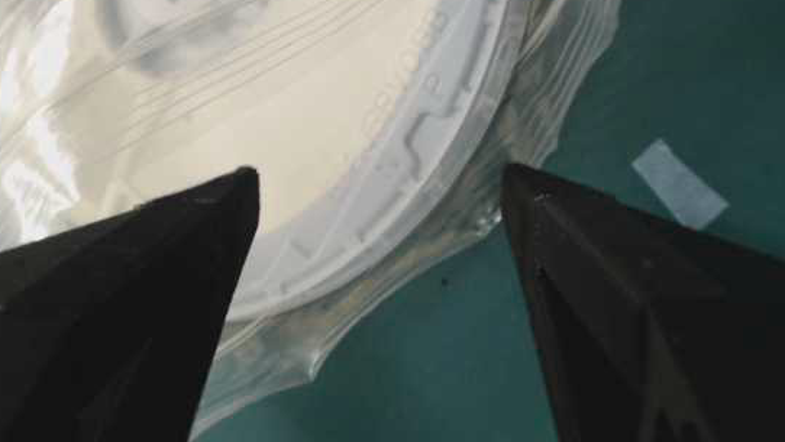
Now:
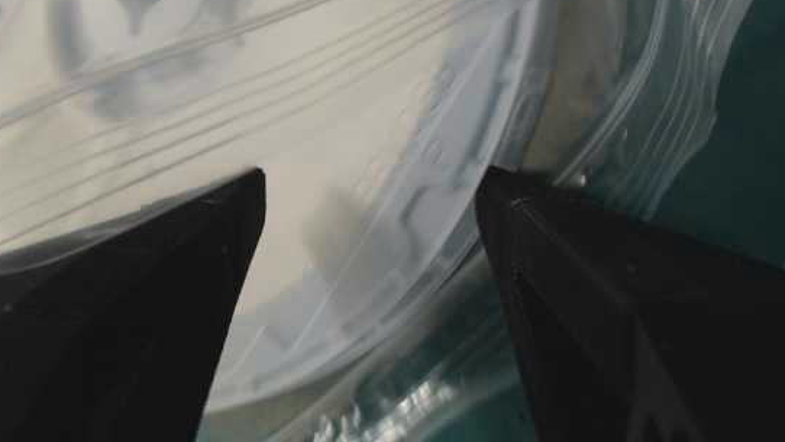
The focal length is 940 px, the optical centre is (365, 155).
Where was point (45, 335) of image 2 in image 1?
on the gripper
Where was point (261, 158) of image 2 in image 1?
[283, 101]
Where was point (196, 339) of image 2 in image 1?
on the gripper
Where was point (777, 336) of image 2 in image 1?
on the gripper
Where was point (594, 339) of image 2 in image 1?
on the gripper
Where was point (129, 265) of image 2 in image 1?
on the gripper
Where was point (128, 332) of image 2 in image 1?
on the gripper
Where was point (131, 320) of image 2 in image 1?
on the gripper
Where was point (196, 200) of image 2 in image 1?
on the gripper
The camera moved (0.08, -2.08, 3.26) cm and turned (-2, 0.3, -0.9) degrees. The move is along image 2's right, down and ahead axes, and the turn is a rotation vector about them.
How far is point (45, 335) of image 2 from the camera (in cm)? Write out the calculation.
Match in image 1: it moves with the camera, so can't triangulate
Depth: about 8.7 cm
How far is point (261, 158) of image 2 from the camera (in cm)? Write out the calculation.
Match in image 1: (283, 101)
Lens distortion: small
Corrected for the turn = (283, 101) rotated by (2, -0.3, 0.9) degrees = (279, 67)
Parallax in y = 67 - 158 = -91 px
Pixels from centre = 67 - 155 = -88 px
Depth = (focal length * move down - pixels from centre * move ahead) / parallax = (940 * (-2.08) - (-88) * 3.26) / (-91) = (-1955.2 - (-286.88)) / (-91) = -1668.32 / (-91) = 18.3 cm
